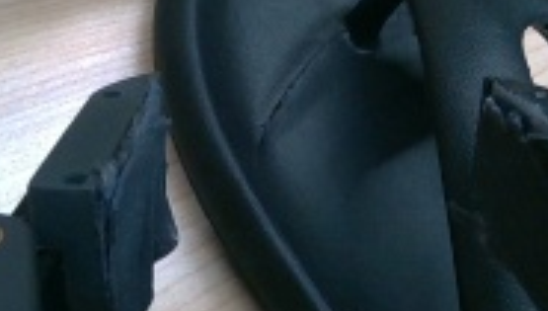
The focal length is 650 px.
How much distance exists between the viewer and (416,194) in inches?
7.26

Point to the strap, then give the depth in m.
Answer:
[457,39], 0.154 m

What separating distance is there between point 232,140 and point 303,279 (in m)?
0.039

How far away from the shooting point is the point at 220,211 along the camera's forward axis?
0.538ft

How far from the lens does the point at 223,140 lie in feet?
0.537

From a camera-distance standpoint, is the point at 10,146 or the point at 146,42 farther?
the point at 146,42

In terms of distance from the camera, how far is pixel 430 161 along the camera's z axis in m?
0.190

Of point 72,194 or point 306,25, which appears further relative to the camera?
point 306,25

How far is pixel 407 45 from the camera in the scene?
0.649 feet

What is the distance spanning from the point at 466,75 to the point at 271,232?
0.196 feet

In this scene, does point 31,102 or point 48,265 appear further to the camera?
point 31,102

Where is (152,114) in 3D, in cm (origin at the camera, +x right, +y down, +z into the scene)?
(-1.8, -0.6, 9.7)

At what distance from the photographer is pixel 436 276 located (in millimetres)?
175

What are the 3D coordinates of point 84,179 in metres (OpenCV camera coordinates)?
(-0.022, 0.003, 0.075)

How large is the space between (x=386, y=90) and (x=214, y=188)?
63mm

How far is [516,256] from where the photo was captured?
9.4 centimetres

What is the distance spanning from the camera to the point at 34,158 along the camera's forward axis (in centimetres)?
16.3

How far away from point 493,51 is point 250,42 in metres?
0.065
